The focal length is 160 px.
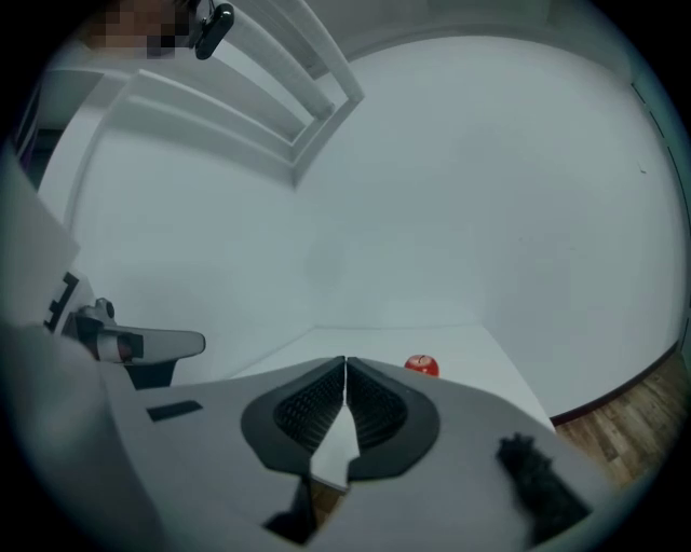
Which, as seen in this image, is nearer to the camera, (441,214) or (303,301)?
(441,214)

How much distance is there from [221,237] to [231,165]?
1.111 feet

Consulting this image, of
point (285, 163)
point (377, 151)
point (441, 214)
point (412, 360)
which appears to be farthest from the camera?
point (285, 163)

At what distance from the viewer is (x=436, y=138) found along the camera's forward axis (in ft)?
1.753

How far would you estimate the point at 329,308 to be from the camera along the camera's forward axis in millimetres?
826

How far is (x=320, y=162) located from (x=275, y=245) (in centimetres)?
52.6

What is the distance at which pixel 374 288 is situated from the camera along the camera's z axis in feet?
2.345

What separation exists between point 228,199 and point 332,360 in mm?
723

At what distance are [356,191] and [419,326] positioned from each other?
66.6cm

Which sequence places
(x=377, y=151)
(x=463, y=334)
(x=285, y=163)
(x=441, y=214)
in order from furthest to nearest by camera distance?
(x=285, y=163) → (x=377, y=151) → (x=441, y=214) → (x=463, y=334)

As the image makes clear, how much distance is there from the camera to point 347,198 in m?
0.741

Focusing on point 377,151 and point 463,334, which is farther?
point 377,151

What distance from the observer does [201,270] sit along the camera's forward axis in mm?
428

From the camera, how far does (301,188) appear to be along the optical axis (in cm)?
86.0

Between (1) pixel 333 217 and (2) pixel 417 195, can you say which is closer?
(2) pixel 417 195

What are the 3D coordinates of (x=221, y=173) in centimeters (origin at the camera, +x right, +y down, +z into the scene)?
(-50.5, -41.2, 50.0)

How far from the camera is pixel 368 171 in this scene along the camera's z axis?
0.685m

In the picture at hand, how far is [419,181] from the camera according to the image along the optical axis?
0.593 meters

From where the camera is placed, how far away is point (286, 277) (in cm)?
76.6

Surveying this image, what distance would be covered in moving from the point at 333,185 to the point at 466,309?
83.2 cm

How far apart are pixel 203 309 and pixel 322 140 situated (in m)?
1.011

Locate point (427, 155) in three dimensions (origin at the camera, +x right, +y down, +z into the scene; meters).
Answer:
(0.341, -0.509, 0.565)

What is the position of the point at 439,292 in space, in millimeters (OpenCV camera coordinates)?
(368, 72, 595)
